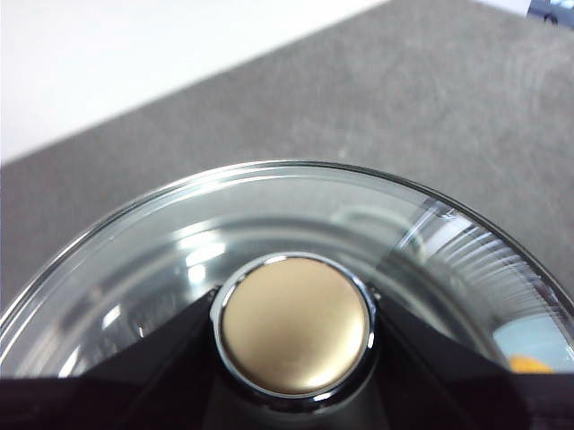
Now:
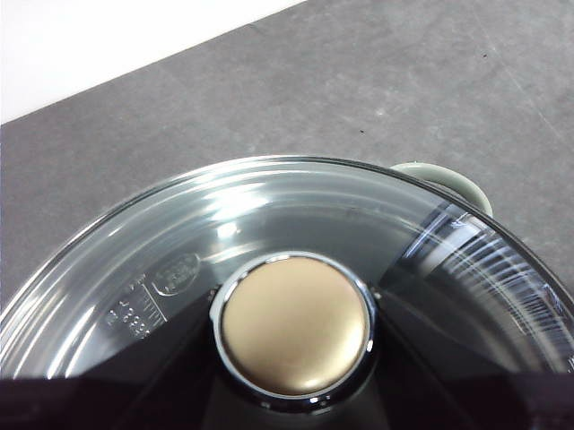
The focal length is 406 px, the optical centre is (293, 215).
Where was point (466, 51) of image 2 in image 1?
[419, 96]
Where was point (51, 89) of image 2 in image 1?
[34, 136]
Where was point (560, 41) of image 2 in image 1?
[502, 85]
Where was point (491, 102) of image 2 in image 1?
[441, 143]
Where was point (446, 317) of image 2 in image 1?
hidden
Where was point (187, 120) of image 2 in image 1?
[164, 163]
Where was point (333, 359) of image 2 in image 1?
moved
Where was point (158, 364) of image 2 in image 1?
on the gripper
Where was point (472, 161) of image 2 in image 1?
hidden
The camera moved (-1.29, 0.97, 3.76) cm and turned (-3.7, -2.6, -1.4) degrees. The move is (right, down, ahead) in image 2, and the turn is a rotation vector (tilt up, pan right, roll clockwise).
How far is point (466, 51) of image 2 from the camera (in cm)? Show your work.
In image 1: (419, 96)
Lens distortion: small
Without the rotation = (419, 96) rotated by (3.7, 2.6, 1.4) degrees = (446, 68)
Shift in x = 446 - 466 = -20 px
Pixels from centre = 446 - 293 = 153 px
Depth = (focal length × move right - pixels from centre × move ahead) / shift = (406 × (-1.29) - 153 × 3.76) / (-20) = (-523.74 - 575.28) / (-20) = -1099.02 / (-20) = 55.0 cm
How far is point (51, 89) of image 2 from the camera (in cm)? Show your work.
In image 1: (34, 136)
Lens distortion: small
Without the rotation = (34, 136) rotated by (3.7, 2.6, 1.4) degrees = (58, 105)
Shift in y = 105 - 89 = 16 px
Pixels from centre = 105 - 215 = -110 px
Depth = (focal length × move down - pixels from centre × move ahead) / shift = (406 × 0.97 - (-110) × 3.76) / 16 = (393.82 - (-413.6)) / 16 = 807.42 / 16 = 50.5 cm
